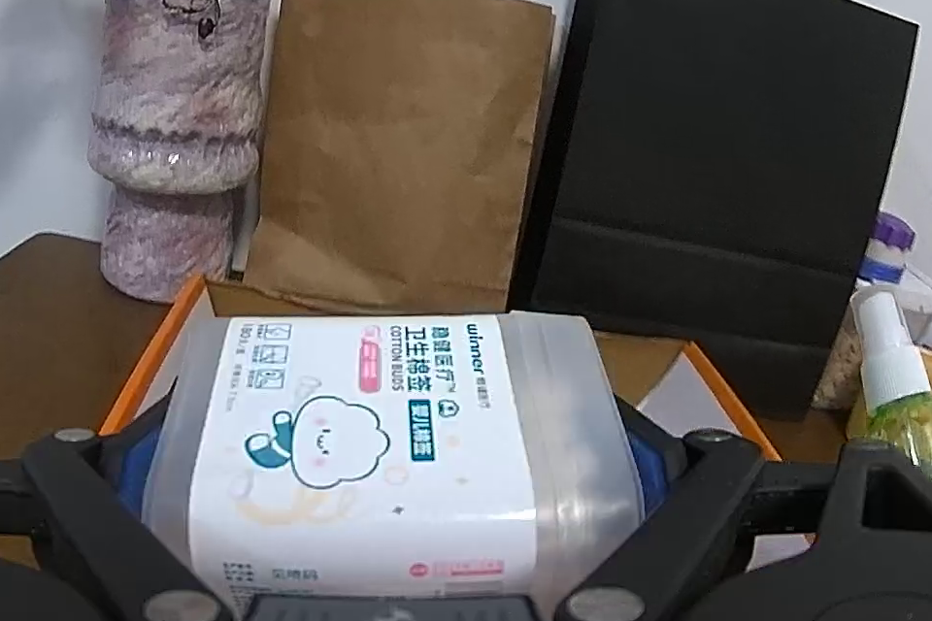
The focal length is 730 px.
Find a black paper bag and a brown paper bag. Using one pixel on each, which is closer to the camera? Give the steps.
Black paper bag: pixel (726, 108), depth ≈ 44.8 cm
Brown paper bag: pixel (402, 104), depth ≈ 51.4 cm
Depths: 44.8 < 51.4
Closer to the camera: black paper bag
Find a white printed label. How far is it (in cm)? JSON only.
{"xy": [359, 463], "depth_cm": 9.6}
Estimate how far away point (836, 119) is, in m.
0.438
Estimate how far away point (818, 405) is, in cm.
51.5
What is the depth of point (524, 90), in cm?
51.2
